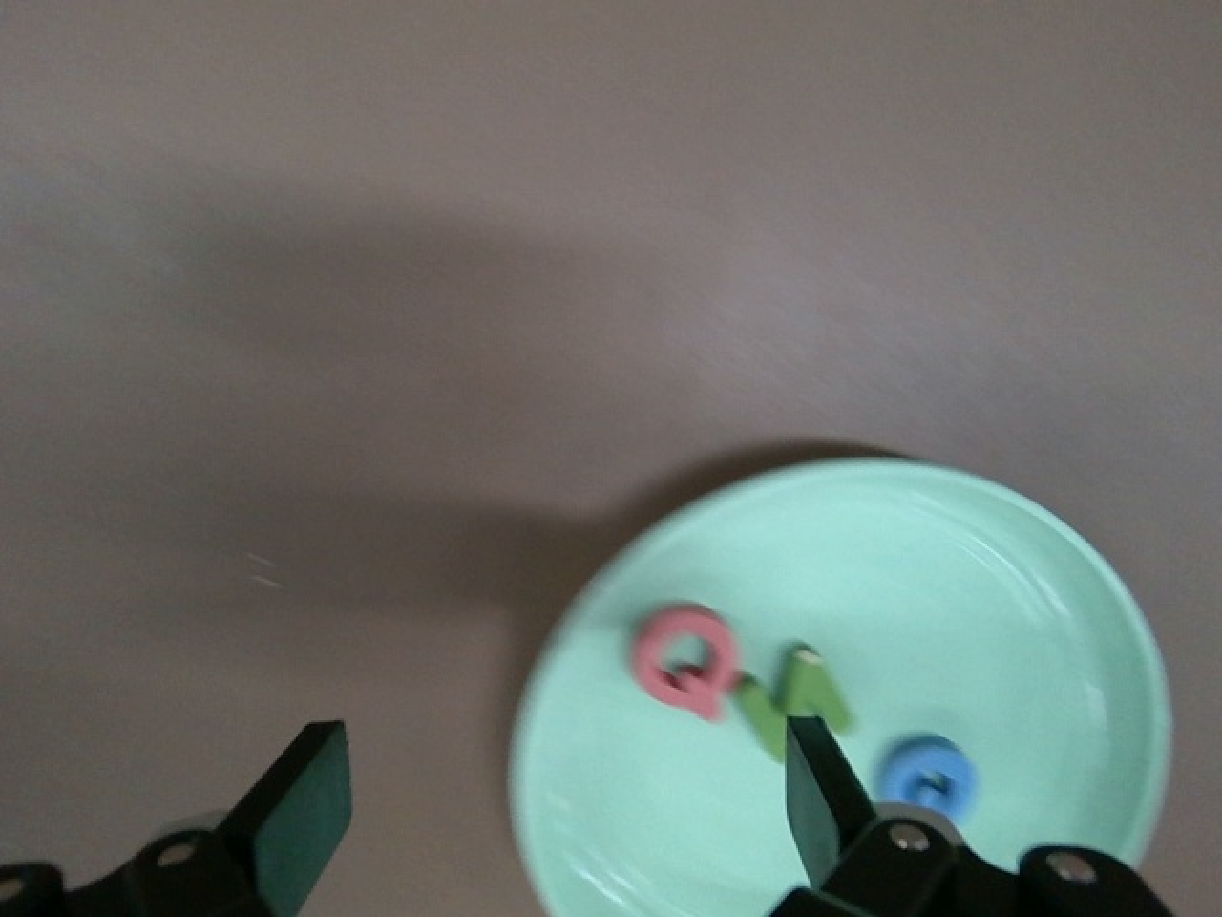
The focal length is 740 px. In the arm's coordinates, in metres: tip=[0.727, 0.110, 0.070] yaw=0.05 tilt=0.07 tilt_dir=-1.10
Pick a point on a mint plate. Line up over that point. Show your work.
Mint plate: at (1041, 554)
Where the gripper would land: (571, 636)
Error right in the image ≈ 0.142 m
Error up in the image ≈ 0.018 m
Image right, in the arm's axes = (cos(yaw), sin(yaw)) = (cos(0.05), sin(0.05)) = (0.999, 0.050)
Image up, in the arm's axes = (-sin(yaw), cos(yaw)) = (-0.050, 0.999)
Move = error right × image right + error up × image up = 0.142 × (0.999, 0.050) + 0.018 × (-0.050, 0.999) = (0.141, 0.025) m
Goal = tip + move = (0.727, 0.110) + (0.141, 0.025) = (0.868, 0.135) m
Distance to move = √(0.141² + 0.025²) = 0.143 m
Lined up already (within 0.02 m)? 0.143 ≥ 0.02, so no
